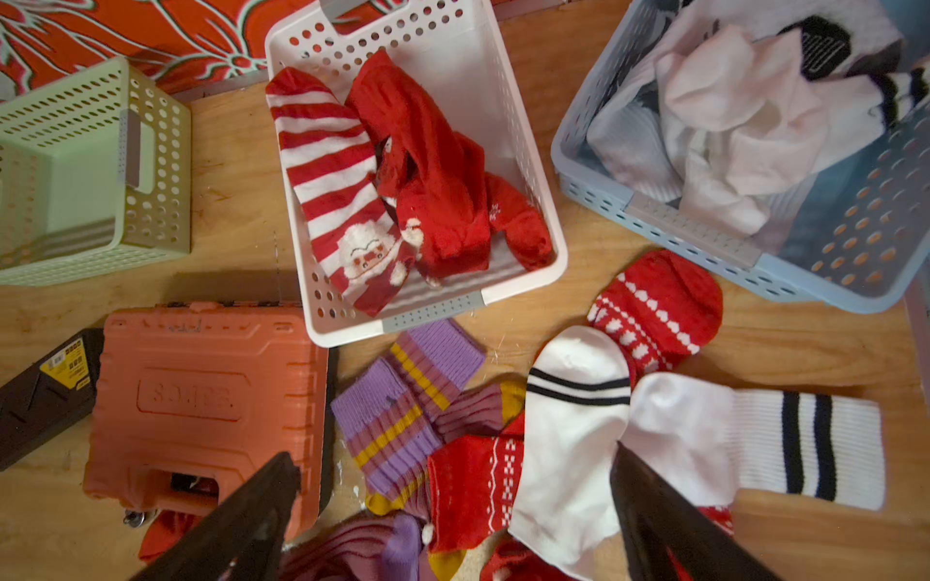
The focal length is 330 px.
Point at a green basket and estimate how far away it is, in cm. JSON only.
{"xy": [95, 136], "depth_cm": 46.9}
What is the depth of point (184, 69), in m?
0.442
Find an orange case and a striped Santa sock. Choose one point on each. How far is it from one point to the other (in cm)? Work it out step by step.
Orange case: at (211, 386), depth: about 31.7 cm
Striped Santa sock: at (363, 252), depth: about 30.2 cm
Gap in the image plane: about 19.4 cm
Depth gap = 31.7 - 30.2 = 1.5 cm
Total distance = sqrt(gap in the image plane^2 + depth gap^2) = sqrt(19.4^2 + 1.5^2) = 19.5 cm
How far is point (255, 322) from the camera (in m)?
0.313
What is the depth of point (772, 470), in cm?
24.8
